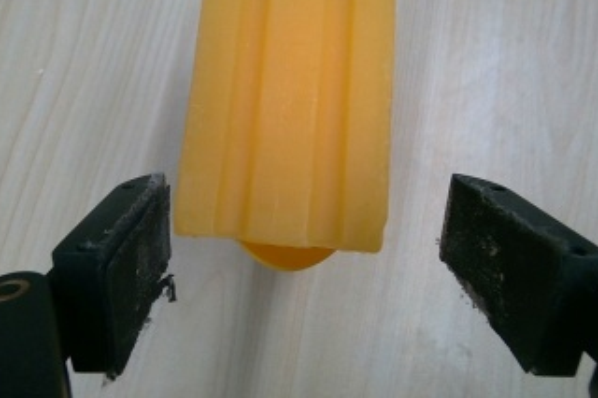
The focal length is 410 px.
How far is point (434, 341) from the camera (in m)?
0.200
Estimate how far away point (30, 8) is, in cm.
25.0
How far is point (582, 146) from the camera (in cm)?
21.4
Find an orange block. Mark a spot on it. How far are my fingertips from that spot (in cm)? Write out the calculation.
Where the fingertips would meet: at (307, 197), depth ~ 11.2 cm
Orange block: at (286, 98), depth ~ 13.6 cm
Forward = object depth - fingertip depth = 13.6 - 11.2 = 2.4 cm
Right of the fingertips ~ -0.5 cm
Down from the fingertips ~ -3.2 cm
Straight-line distance = sqrt(forward**2 + right**2 + down**2) = sqrt(2.4**2 + (-0.5)**2 + (-3.2)**2) = 4.0 cm
